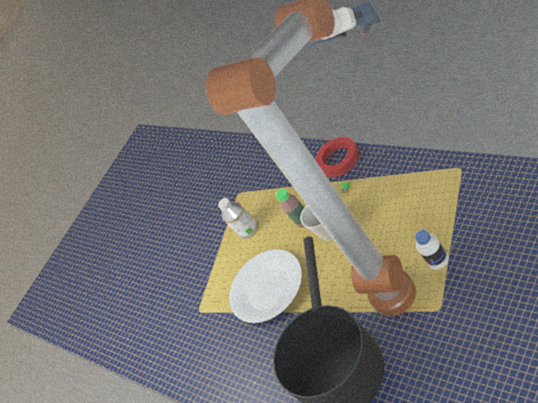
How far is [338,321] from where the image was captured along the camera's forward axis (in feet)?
5.123

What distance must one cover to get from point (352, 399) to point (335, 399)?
0.039m

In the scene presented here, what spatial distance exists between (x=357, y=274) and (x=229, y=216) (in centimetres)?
46.4

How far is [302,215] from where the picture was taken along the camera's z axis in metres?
1.763

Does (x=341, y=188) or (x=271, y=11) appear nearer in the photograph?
(x=341, y=188)

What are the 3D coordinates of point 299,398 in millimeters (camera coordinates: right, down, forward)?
(60, 383, 1433)

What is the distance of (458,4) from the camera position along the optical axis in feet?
10.128

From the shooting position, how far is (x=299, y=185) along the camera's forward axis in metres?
1.297

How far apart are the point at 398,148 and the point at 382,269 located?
45.8 cm

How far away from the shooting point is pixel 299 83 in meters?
3.331

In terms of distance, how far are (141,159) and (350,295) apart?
3.329ft

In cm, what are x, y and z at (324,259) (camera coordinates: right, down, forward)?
(13.1, 13.6, 175.0)

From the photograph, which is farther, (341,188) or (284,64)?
(341,188)

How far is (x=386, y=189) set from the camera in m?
1.777

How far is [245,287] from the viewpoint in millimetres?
1815

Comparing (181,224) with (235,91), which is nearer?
(235,91)

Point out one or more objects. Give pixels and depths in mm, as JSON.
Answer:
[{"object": "bottle", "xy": [238, 218], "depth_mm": 1866}]

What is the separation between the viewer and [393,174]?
1.794 meters
